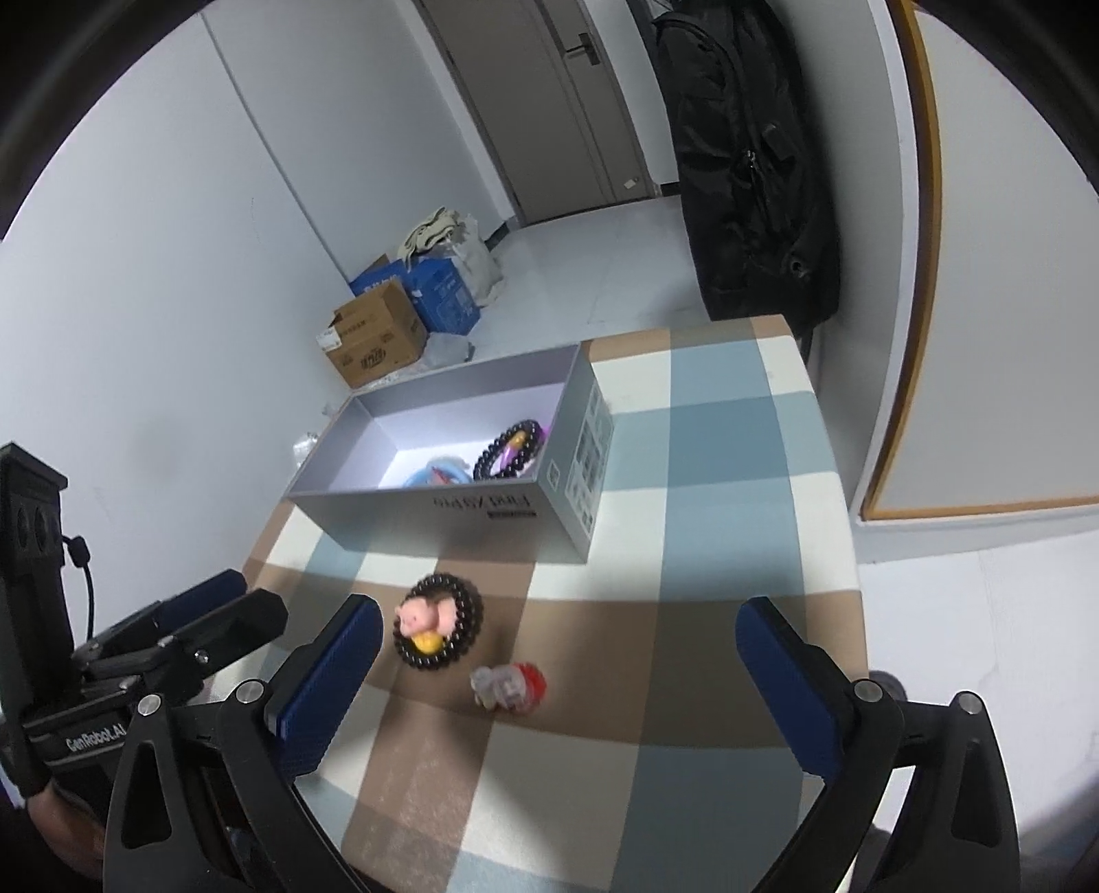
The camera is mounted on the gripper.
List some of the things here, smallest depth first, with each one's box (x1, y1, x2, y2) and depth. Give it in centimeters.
- pink pig toy: [396, 597, 457, 638], 18.5 cm
- black bead bracelet: [394, 573, 483, 670], 19.0 cm
- black bead bracelet: [473, 419, 543, 480], 25.9 cm
- gray cardboard box: [287, 346, 613, 563], 27.5 cm
- white plastic bag: [292, 432, 319, 468], 101.0 cm
- brown cardboard box: [317, 280, 427, 388], 105.7 cm
- white plastic bag: [361, 332, 475, 391], 119.4 cm
- blue box: [350, 258, 480, 335], 125.1 cm
- white plastic bag: [430, 216, 503, 307], 148.9 cm

